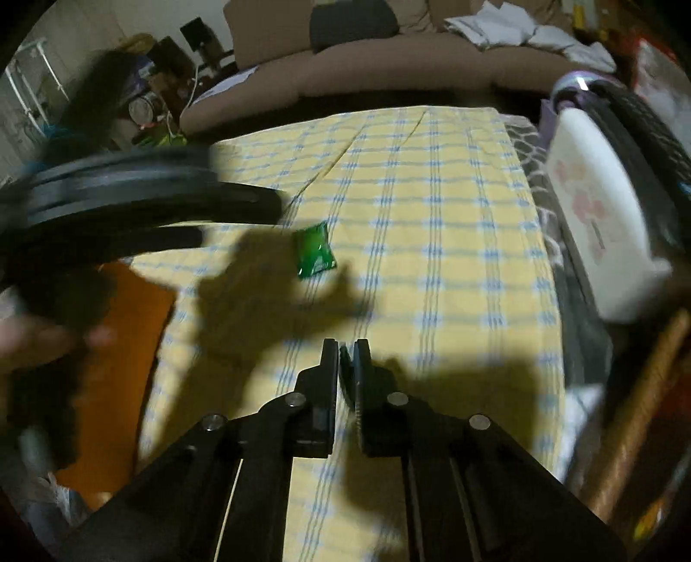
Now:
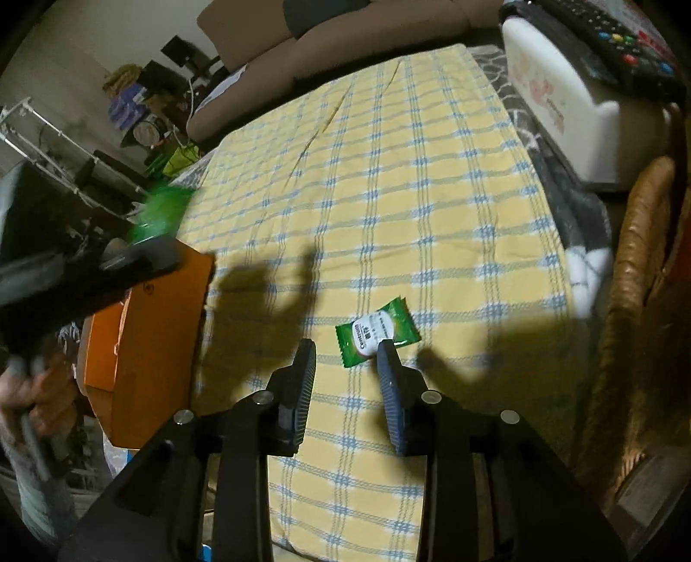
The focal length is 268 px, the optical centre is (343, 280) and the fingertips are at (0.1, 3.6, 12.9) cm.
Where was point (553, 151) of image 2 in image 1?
[574, 269]
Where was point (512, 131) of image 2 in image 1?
[539, 236]
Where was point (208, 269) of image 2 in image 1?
[166, 308]
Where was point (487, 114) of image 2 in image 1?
[515, 207]
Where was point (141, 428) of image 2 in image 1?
[93, 467]
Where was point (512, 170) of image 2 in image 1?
[533, 287]
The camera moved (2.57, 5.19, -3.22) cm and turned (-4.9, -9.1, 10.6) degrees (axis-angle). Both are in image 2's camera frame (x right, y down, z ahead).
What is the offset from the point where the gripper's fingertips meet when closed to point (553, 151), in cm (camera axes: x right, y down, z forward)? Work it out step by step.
Match in image 1: (574, 269)
Lens distortion: too large to triangulate
Estimated depth ≈ 14.6 cm
Right of the camera ≈ 16.9 cm
Down from the camera ≈ -10.4 cm
From the fingertips = (right, down, depth) - fingertips = (16.9, -10.4, 14.6) - (0.1, 3.6, 12.9) = (16.8, -14.0, 1.7) cm
Between the fingers? no
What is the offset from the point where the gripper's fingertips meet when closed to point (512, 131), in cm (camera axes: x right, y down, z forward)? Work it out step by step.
Match in image 1: (539, 236)
Lens distortion: large, but it has little effect on this depth
With the camera's turn undone = (539, 236) rotated by (4.9, 9.1, -10.6) degrees = (603, 158)
Disparity in x = 603 - 512 = 91 px
Pixels from centre = 603 - 343 = 260 px
Depth = (focal length · move right - pixels from centre · move ahead) / disparity = (268 · 2.57 - 260 · (-3.22)) / 91 = (688.76 - (-837.2)) / 91 = 1525.96 / 91 = 16.8 cm
Right of the camera ≈ 14.5 cm
Down from the camera ≈ -12.8 cm
From the fingertips = (right, down, depth) - fingertips = (14.5, -12.8, 16.8) - (0.1, 3.6, 12.9) = (14.4, -16.4, 3.9) cm
Between the fingers? no
